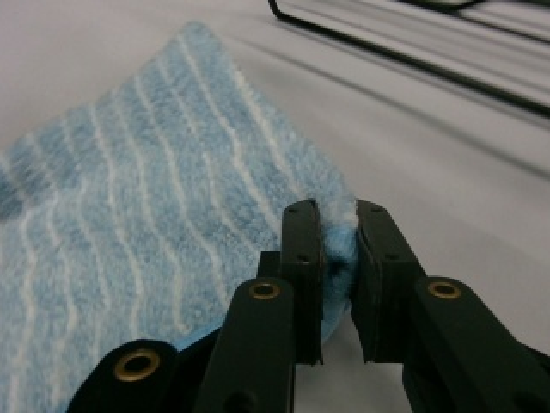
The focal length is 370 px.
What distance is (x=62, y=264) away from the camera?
154 mm

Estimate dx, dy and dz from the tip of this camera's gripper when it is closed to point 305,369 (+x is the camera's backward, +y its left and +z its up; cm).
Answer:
(-1.2, 0.6, -4.8)

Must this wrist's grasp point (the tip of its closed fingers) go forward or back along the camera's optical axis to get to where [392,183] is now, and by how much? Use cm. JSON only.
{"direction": "forward", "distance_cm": 3.7}

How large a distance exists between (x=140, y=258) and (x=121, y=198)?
3.8 centimetres

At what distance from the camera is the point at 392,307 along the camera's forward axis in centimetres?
7.4

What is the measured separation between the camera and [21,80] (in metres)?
0.27

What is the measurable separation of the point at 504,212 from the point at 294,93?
112 millimetres

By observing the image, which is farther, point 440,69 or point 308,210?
point 440,69

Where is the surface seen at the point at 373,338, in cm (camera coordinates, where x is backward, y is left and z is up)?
(-7.6, -2.0, -2.7)

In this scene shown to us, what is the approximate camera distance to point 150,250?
0.15 meters

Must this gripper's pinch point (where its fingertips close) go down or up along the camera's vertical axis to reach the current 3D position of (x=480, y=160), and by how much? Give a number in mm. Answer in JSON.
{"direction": "up", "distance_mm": 25}

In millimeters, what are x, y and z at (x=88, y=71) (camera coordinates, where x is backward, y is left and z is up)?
(-255, 123, 90)

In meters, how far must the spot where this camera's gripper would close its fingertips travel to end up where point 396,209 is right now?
0.04

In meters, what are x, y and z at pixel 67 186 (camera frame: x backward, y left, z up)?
(-0.177, 0.095, 0.009)

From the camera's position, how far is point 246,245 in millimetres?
129

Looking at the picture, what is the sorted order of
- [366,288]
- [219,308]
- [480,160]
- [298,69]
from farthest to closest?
[298,69]
[480,160]
[219,308]
[366,288]

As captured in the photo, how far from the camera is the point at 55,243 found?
0.16 meters

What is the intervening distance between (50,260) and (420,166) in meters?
0.15

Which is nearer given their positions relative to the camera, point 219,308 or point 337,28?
point 219,308

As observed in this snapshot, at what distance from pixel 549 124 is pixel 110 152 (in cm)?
19.2

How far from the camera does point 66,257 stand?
0.16 meters

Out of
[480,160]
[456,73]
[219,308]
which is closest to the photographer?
[219,308]

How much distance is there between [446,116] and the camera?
0.16m

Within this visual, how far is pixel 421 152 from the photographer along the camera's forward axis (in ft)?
0.50

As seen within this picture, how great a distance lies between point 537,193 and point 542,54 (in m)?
0.07

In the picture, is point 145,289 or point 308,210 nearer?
point 308,210

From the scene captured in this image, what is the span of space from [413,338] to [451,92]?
132 mm
